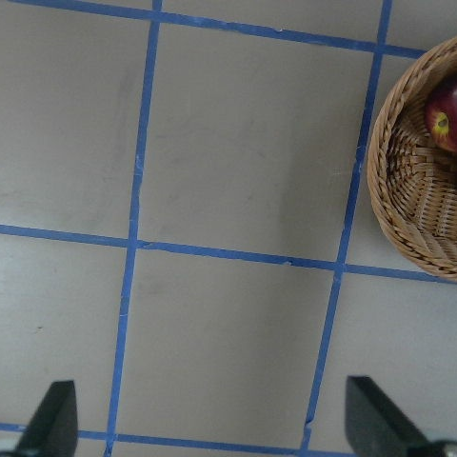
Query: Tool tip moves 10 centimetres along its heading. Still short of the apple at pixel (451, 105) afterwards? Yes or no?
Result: Yes
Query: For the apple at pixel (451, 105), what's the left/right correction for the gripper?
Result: Right: 0.248 metres
